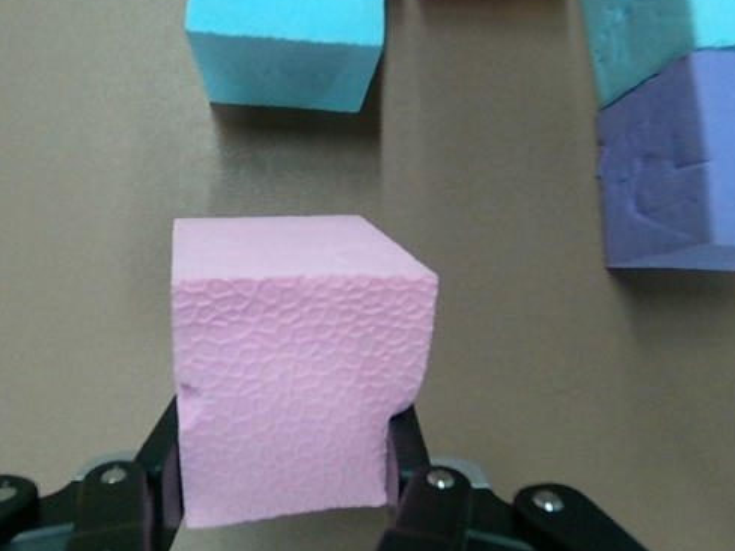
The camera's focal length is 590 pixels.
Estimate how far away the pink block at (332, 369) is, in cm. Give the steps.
True size: about 5.7 cm
Edges: (175, 373), (425, 368)
Size in pixels = sqrt((425 - 175)^2 + (373 - 368)^2) = 250 px
Depth = focal length * true size / size in pixels = 590 * 5.7 / 250 = 13.5 cm
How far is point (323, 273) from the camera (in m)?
0.126
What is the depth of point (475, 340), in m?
0.219
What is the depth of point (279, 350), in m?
0.128
